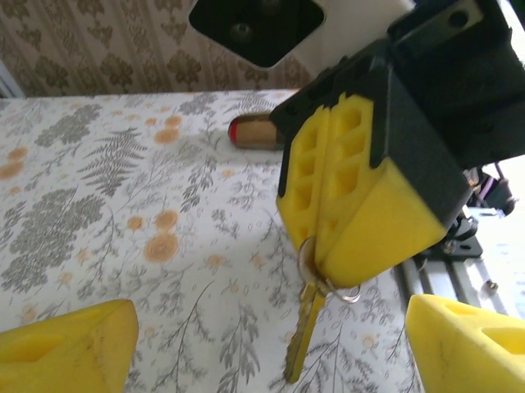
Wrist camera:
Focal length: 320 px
**On which side, left or right, of the fingers is the key at <314, 294>?**
Right

**camera to the key at <314, 294> distance pls
Use metres.**
0.094 m

